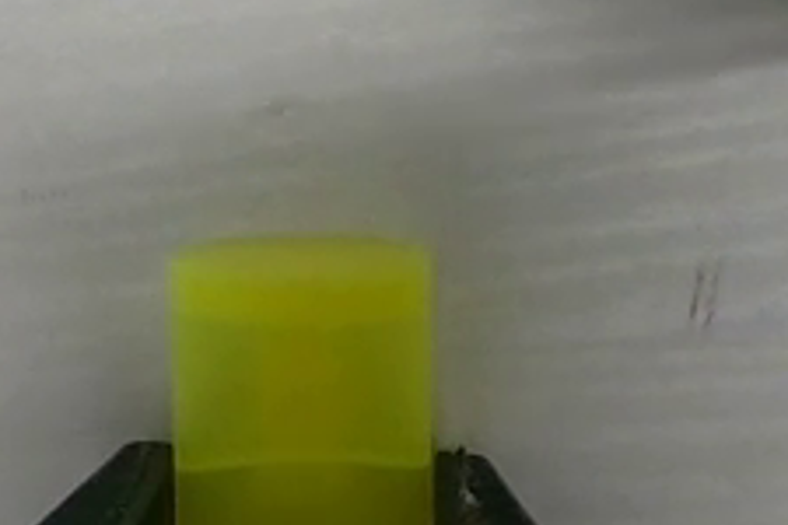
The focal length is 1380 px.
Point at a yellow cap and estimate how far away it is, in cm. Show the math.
Pixel: (299, 334)
Endpoints: (177, 413), (429, 408)
Apparent size = sqrt((429 - 177)**2 + (413 - 408)**2) = 252 px
Physical size ~ 2.4 cm
Distance from the camera = focal length * physical size / apparent size = 1380 * 2.4 / 252 = 13.1 cm
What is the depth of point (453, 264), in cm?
14.5
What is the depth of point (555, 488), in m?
0.151
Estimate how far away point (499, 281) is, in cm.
14.6
